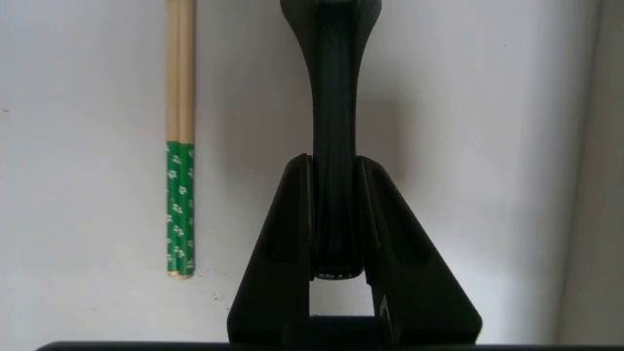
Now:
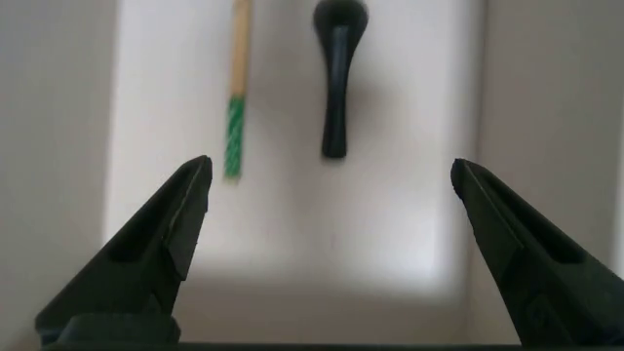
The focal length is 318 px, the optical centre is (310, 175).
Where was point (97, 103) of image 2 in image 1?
out of view
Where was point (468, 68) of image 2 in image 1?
[561, 84]
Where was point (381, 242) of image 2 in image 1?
out of view
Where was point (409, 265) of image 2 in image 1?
out of view
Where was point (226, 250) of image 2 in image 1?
out of view
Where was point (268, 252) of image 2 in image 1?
out of view
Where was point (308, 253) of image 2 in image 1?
out of view
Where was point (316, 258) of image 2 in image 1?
out of view
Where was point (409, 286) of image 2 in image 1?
out of view
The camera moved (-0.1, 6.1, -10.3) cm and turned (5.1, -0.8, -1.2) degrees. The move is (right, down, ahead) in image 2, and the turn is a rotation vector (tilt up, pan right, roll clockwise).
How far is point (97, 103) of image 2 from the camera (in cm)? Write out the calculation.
In image 1: out of view, so can't triangulate
Depth by eye ~ 27.2 cm
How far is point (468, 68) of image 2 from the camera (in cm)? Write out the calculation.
In image 1: (561, 84)
Lens distortion: small
With the camera's turn undone = (561, 84) rotated by (-5.1, 0.8, 1.2) degrees = (565, 118)
Parallax in x = 565 - 468 = 97 px
Pixels from centre = 565 - 310 = 255 px
Depth = (focal length * move right - pixels from centre * move ahead) / parallax = (318 * (-0.1) - 255 * (-10.3)) / 97 = (-31.8 - (-2626.5)) / 97 = 2594.7 / 97 = 26.7 cm
